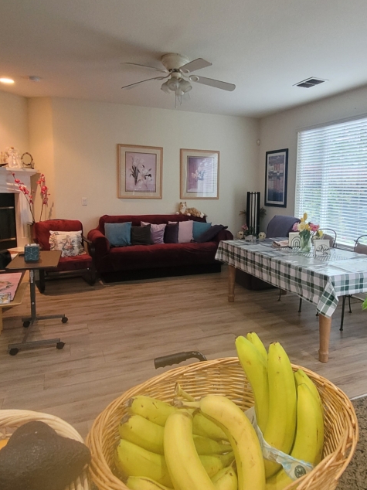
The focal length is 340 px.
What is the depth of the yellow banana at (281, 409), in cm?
58.1
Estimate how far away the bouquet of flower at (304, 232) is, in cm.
313.9
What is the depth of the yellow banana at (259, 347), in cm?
70.8
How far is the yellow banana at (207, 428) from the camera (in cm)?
58.0
